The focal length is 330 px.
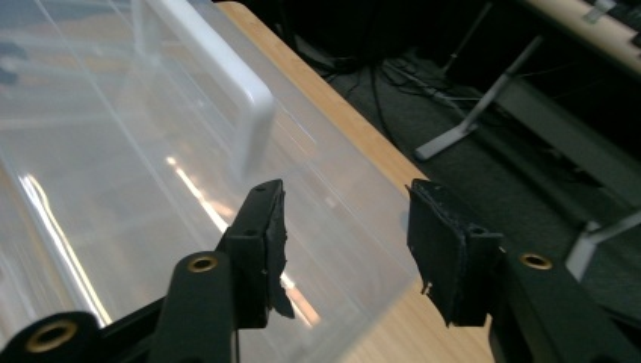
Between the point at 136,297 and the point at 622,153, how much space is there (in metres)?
1.713

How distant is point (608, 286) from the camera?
4.563ft

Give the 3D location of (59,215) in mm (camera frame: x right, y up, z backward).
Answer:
(-254, -33, -319)

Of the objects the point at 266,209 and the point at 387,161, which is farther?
the point at 387,161

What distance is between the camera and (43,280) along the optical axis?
0.286m

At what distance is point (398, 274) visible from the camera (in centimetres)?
38.8

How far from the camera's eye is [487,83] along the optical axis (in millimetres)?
1909

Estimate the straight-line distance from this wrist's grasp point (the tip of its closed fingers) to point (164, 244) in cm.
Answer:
28.1

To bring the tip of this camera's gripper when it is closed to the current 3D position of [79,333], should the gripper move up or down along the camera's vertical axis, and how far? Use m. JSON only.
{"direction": "down", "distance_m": 0.018}

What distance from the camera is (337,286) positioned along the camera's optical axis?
1.177 feet

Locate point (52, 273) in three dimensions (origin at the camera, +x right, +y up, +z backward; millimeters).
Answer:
(-238, -81, -290)

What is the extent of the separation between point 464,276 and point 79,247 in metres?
0.352

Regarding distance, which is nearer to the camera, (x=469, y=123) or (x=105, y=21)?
(x=105, y=21)

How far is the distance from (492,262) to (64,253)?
36.0 centimetres

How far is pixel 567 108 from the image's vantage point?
62.47 inches

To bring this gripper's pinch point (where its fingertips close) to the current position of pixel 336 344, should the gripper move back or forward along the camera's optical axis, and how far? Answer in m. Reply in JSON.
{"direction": "forward", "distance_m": 0.212}

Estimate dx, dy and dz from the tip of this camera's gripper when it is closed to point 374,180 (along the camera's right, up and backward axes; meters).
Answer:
(0.068, 0.008, -0.352)

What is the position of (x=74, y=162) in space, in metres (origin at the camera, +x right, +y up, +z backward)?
(-0.265, 0.020, -0.353)

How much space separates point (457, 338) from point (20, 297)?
0.420 metres

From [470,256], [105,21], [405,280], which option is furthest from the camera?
[105,21]

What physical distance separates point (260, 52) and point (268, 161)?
0.790 feet

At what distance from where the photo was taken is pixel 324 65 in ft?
5.639

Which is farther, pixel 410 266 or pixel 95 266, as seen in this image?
pixel 410 266

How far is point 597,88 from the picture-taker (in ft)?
4.855

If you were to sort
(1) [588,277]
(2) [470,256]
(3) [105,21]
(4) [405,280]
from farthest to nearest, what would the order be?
(1) [588,277] → (3) [105,21] → (4) [405,280] → (2) [470,256]

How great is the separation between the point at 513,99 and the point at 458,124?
27.8 cm

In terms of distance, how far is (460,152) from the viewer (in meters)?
1.648
